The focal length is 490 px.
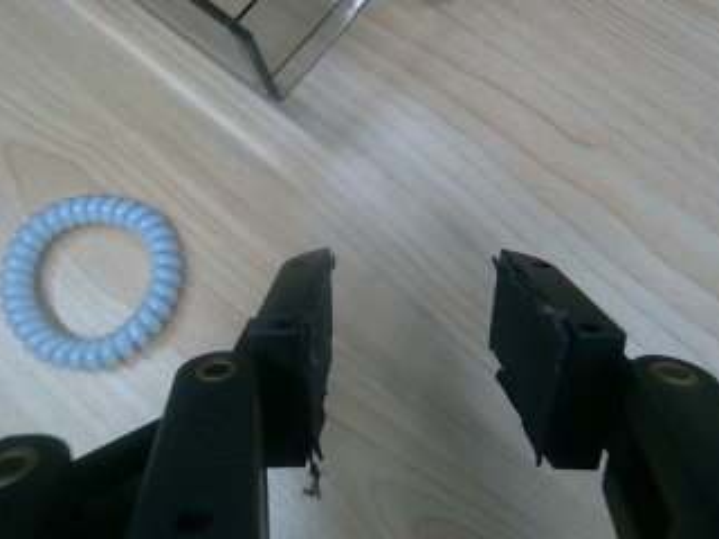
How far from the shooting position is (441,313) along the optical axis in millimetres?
149

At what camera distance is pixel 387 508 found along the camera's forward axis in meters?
0.134

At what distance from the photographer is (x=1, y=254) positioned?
0.151 m

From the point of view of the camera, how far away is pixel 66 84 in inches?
6.61

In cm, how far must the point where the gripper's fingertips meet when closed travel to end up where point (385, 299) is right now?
3.8

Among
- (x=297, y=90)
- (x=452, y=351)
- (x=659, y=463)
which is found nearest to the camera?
(x=659, y=463)

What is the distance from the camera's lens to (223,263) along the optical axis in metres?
0.152

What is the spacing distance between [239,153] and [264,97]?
0.023 metres

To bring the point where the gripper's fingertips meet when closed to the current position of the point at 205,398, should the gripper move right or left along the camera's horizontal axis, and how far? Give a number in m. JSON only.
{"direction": "left", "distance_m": 0.030}

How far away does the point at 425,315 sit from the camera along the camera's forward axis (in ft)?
0.489

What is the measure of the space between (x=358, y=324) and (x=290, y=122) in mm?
73

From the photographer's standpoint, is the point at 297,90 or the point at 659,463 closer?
the point at 659,463

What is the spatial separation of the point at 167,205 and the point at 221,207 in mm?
17

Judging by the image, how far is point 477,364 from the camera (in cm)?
14.5

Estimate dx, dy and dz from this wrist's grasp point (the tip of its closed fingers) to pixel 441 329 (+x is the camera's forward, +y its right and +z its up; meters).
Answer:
(0.036, 0.015, -0.012)

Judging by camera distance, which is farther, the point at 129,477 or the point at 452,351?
the point at 452,351

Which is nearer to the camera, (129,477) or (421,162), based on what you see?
(129,477)

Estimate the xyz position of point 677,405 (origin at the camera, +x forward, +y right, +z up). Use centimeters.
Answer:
(6.1, 4.0, -1.7)

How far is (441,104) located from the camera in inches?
6.67

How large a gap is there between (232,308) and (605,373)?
0.351 ft

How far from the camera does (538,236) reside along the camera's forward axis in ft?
0.515

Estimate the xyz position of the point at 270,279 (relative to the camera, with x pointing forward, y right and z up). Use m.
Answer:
(0.151, -0.027, -0.003)

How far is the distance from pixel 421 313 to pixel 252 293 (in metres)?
0.052

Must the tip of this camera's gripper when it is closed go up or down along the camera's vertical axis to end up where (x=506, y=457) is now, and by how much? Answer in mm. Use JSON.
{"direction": "down", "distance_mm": 47}

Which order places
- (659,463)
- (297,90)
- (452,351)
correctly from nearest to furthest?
(659,463)
(452,351)
(297,90)

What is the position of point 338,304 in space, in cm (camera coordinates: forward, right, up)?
(14.9, -0.6, -1.1)
